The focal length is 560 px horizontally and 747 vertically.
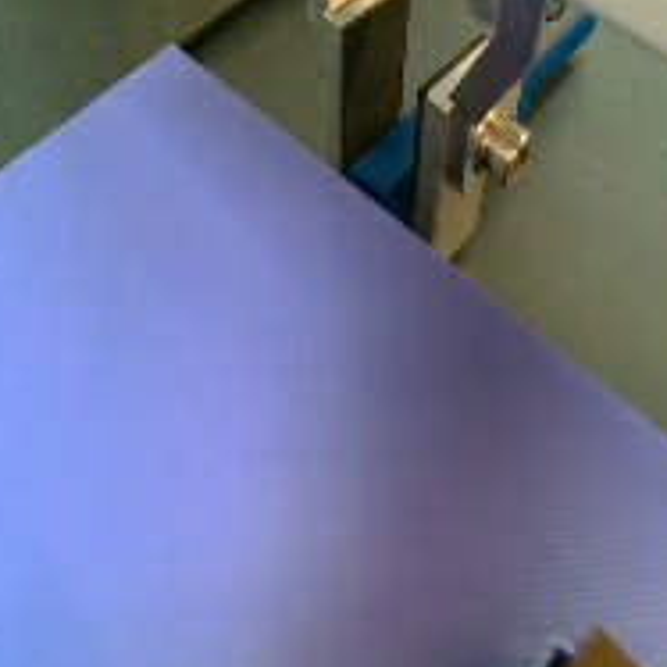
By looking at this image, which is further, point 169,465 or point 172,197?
point 172,197

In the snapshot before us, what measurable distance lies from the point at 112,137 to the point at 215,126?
0.059 ft

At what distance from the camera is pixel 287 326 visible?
0.075 m

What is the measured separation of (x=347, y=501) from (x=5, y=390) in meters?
0.047

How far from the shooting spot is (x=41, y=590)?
0.062 m

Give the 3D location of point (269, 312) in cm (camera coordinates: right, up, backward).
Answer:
(-0.9, 0.2, -7.7)

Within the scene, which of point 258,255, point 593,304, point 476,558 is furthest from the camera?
point 593,304

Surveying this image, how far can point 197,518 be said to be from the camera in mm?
64

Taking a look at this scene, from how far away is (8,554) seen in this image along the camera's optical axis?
0.212ft

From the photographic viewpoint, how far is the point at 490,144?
0.379ft

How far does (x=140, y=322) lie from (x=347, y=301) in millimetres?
28

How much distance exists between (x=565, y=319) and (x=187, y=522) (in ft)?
0.347

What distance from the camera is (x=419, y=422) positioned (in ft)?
0.219

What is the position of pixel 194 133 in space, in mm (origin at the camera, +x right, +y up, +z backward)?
(-24, 26, -96)

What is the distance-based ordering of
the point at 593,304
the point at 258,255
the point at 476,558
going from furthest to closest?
the point at 593,304, the point at 258,255, the point at 476,558

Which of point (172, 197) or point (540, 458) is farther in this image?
point (172, 197)

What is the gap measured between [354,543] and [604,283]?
108 millimetres

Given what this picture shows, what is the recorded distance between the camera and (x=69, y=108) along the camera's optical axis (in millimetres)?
178

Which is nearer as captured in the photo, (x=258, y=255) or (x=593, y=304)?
(x=258, y=255)

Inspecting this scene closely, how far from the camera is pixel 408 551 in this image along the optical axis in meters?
0.060

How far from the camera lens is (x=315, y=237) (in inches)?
3.22

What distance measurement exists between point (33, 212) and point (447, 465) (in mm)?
71

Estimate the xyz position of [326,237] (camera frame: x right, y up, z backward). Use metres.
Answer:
(-0.001, 0.011, -0.082)
